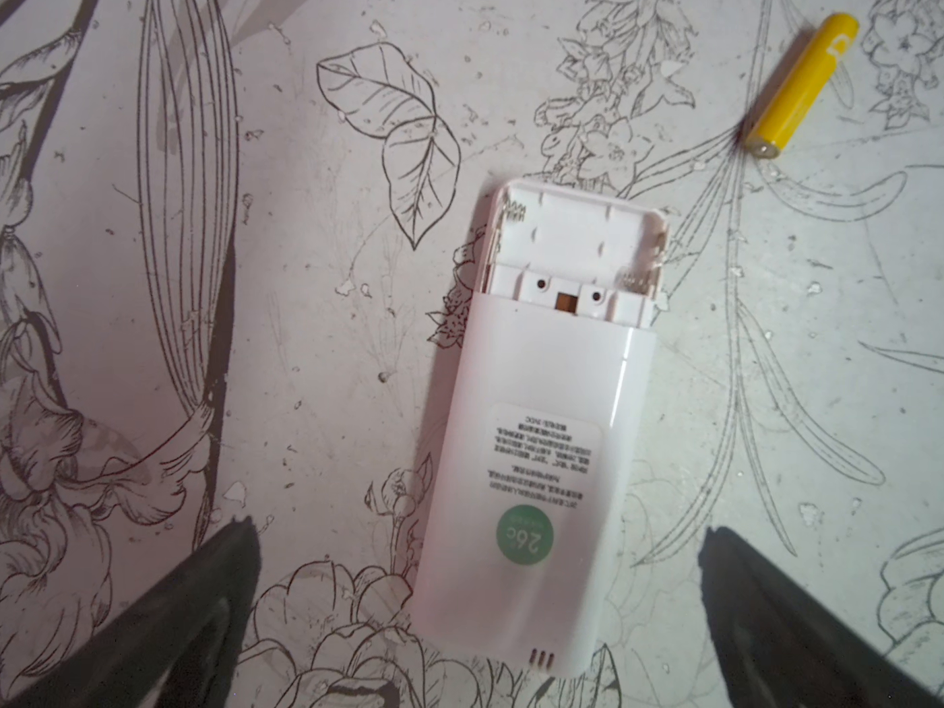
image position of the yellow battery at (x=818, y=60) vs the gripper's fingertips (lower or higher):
higher
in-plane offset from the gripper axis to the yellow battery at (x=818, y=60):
right: 10.3 cm, up: 8.5 cm
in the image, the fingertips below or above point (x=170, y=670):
above
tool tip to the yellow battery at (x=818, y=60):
15.9 cm
